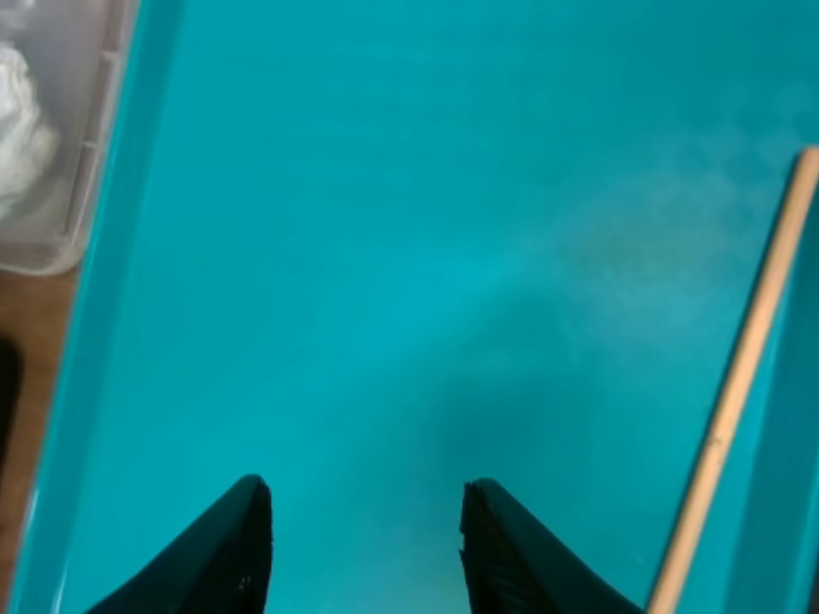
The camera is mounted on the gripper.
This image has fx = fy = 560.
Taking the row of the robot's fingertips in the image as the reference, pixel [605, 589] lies below it.
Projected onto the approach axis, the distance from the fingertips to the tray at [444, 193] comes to 150 millimeters.
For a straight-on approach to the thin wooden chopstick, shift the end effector 145 millimeters right and 40 millimeters up.
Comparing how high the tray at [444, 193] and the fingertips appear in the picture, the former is higher.
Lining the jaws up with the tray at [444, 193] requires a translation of 31 millimeters right and 19 millimeters up.
